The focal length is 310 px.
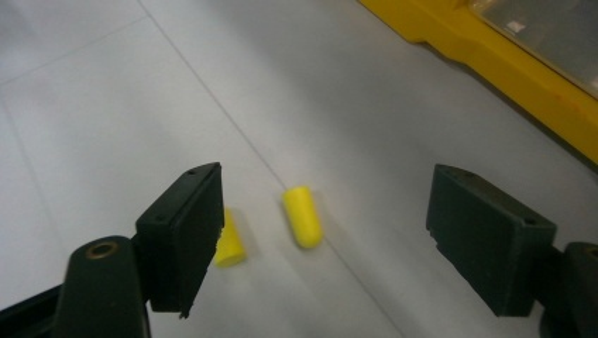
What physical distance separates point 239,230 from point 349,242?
0.155 ft

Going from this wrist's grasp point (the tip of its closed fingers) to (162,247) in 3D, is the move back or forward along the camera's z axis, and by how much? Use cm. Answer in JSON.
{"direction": "back", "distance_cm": 4.9}

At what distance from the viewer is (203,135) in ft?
0.50

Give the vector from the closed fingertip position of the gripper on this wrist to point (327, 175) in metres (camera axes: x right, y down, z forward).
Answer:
(0.005, -0.003, 0.030)

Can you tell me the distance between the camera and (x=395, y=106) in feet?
0.52

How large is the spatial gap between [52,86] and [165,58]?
6.2 cm

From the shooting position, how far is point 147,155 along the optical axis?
0.15 metres

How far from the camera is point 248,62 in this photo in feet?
0.57

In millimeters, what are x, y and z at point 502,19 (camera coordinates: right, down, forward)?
(92, -68, 137)

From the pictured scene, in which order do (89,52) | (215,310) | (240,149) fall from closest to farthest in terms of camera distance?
(215,310)
(240,149)
(89,52)

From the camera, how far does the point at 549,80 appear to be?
0.427 ft

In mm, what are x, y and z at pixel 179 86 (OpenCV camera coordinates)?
(-64, -45, 166)

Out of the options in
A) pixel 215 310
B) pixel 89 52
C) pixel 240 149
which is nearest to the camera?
pixel 215 310

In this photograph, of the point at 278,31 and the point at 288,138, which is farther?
the point at 278,31

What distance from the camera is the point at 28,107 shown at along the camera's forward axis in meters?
0.16

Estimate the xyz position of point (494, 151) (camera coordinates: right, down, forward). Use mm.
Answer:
(93, -8, 145)

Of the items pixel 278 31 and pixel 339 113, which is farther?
pixel 278 31

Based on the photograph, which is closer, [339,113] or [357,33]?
[339,113]

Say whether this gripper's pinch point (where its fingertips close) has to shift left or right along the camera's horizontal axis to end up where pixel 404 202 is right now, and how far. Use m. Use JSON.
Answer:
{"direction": "right", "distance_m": 0.038}

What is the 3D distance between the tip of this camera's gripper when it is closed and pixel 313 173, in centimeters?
3.1

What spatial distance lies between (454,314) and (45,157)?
19.7cm

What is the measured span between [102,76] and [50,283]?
4.28 inches

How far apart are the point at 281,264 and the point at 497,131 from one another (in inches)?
4.79

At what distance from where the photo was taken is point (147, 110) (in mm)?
160

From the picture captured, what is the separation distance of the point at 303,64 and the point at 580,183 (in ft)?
0.47

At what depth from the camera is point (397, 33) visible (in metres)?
0.18

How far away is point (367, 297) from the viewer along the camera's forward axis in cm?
12.0
